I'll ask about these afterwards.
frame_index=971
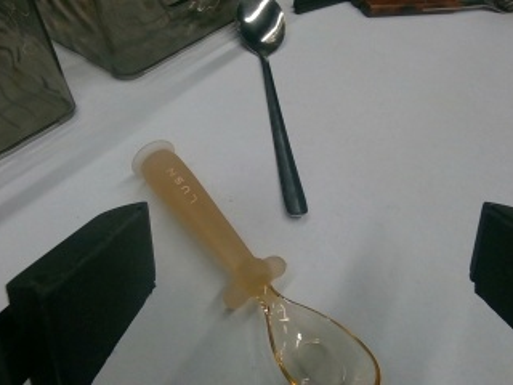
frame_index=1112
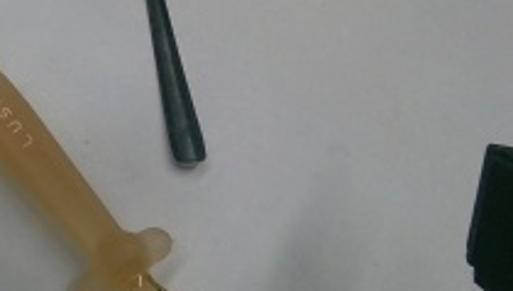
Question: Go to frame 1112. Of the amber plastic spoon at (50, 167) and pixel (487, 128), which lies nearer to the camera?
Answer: the amber plastic spoon at (50, 167)

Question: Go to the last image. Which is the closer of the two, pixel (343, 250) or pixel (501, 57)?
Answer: pixel (343, 250)

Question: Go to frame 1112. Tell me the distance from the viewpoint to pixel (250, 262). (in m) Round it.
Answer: 0.15 m

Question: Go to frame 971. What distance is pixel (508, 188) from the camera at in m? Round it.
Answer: 0.18 m

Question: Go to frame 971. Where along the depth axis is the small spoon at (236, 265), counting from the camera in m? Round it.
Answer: 0.13 m

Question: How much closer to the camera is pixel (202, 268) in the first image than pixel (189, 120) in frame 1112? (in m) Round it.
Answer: 0.02 m

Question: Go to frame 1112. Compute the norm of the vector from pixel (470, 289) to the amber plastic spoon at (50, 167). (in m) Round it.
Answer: 0.12 m

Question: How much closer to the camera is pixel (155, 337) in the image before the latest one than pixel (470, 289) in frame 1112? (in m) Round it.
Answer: 0.03 m

